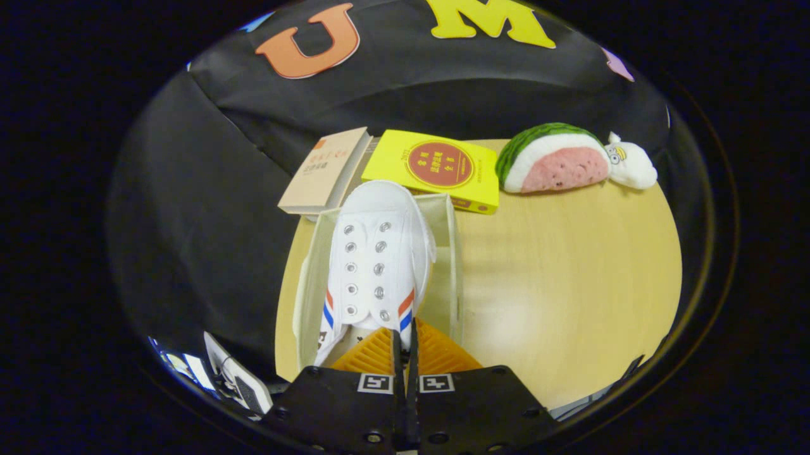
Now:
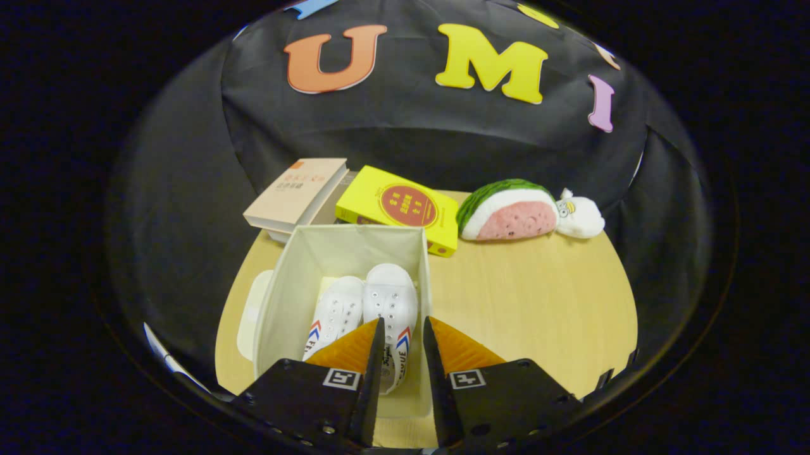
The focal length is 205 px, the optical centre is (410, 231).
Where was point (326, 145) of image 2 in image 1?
[344, 118]
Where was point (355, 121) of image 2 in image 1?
[364, 89]
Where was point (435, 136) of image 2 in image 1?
[455, 86]
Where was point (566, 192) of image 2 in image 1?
[613, 136]
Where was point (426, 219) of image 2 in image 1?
[461, 175]
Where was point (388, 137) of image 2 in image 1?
[405, 96]
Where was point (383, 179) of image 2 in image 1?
[408, 140]
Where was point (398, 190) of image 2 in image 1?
[426, 148]
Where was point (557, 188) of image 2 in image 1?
[602, 132]
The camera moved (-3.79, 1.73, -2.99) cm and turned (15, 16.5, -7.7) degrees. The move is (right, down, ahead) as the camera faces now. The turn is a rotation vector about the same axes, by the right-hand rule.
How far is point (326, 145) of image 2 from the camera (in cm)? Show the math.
In image 1: (344, 118)
Lens distortion: too large to triangulate
Depth by eye: about 55.7 cm
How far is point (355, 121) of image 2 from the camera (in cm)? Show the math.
In image 1: (364, 89)
Lens distortion: too large to triangulate
Depth by eye: about 50.1 cm
